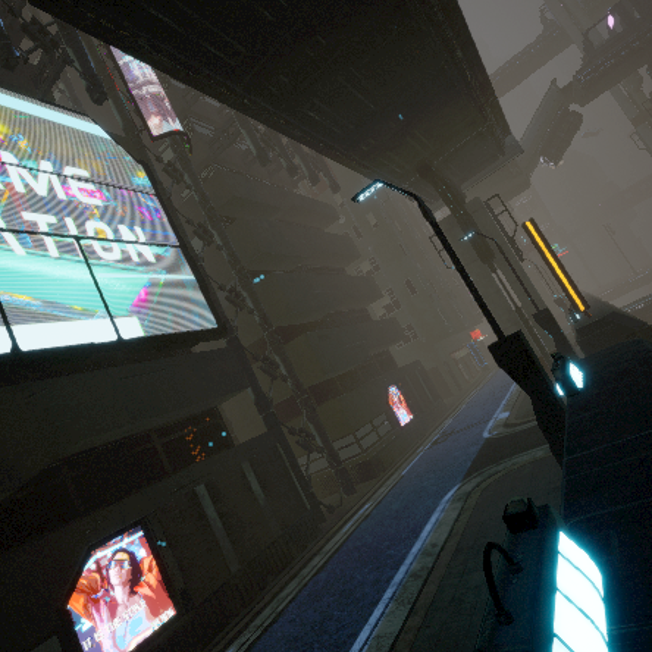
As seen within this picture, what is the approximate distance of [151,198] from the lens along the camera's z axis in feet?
50.2

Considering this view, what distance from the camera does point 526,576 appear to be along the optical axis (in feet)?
6.05

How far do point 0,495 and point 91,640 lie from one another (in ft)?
10.0

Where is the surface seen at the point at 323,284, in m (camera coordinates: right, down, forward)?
(-0.21, -2.09, 23.94)

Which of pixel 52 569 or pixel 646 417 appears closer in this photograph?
pixel 646 417

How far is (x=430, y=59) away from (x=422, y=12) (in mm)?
2255

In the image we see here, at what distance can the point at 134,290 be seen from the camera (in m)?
12.5

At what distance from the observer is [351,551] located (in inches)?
450

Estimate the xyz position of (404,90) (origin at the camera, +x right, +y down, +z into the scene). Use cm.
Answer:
(239, -740, 1538)

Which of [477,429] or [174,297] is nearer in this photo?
[174,297]

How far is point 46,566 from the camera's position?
25.5 ft

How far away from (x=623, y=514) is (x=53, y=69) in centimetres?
1860

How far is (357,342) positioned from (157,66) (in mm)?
15695

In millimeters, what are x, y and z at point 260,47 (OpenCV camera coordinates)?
(-1503, -6202, 10598)

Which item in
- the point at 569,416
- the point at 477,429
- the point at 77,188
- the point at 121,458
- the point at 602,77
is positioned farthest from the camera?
the point at 602,77

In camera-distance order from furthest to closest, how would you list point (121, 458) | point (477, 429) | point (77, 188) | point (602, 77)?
1. point (602, 77)
2. point (477, 429)
3. point (77, 188)
4. point (121, 458)

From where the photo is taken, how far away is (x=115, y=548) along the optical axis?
29.3 ft

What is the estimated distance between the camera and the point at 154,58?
10.3 meters

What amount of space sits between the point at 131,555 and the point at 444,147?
19.6 meters

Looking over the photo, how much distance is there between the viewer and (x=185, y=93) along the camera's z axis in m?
23.9

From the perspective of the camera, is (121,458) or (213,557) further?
(121,458)

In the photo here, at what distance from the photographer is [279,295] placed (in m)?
20.1

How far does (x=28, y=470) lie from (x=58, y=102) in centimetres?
2805
